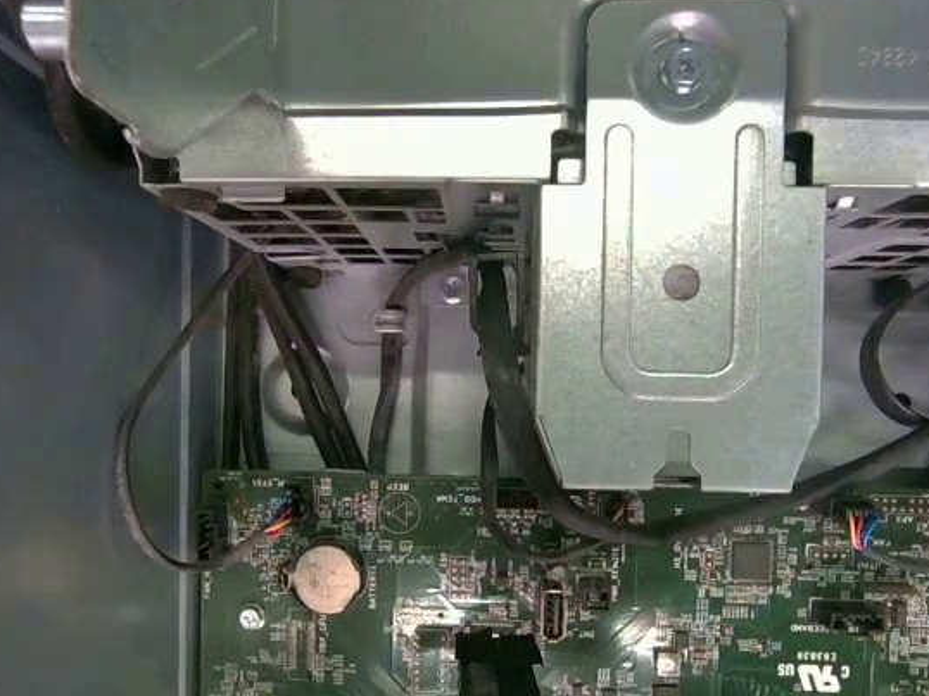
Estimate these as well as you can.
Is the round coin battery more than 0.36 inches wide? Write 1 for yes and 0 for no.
1

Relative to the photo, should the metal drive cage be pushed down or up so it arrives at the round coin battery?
down

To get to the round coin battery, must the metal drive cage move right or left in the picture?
left

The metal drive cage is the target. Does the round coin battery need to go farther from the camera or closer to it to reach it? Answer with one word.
closer

